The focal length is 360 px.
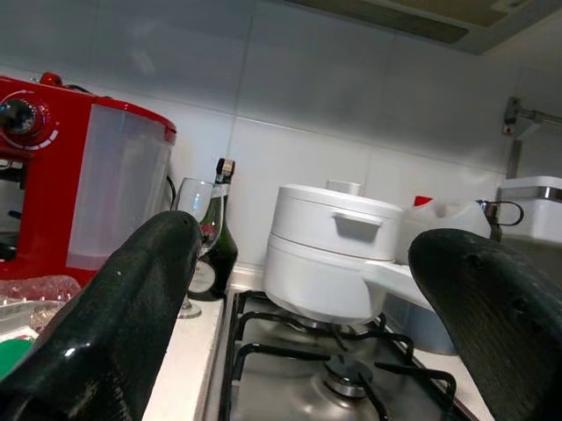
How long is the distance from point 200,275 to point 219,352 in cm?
17.2

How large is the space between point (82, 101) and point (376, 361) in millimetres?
497

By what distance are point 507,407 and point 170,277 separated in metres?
0.07

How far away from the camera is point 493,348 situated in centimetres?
7.1

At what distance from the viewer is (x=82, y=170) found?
17.79 inches

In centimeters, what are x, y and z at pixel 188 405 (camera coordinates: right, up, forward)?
(-7.9, -17.7, 31.0)

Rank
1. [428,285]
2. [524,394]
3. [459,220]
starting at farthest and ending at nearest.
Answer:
[459,220] → [428,285] → [524,394]

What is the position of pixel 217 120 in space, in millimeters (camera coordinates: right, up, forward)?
(-118, 163, 681)

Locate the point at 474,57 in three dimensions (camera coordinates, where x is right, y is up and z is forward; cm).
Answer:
(40.9, 30.8, 73.0)

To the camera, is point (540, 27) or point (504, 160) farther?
point (504, 160)

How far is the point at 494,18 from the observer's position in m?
0.61

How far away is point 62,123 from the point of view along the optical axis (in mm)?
446

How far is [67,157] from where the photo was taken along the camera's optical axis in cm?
44.8

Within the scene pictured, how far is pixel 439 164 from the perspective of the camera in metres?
0.73

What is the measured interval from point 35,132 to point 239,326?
35.1 cm

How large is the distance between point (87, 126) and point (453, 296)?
480 mm

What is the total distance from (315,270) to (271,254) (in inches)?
3.12

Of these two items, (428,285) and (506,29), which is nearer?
(428,285)

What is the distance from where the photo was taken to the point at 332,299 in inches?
17.80

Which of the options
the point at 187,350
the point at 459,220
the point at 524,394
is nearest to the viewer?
the point at 524,394

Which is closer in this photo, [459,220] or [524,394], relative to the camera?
[524,394]

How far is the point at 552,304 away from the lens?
6.1 cm

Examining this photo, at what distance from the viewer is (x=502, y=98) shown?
29.11 inches
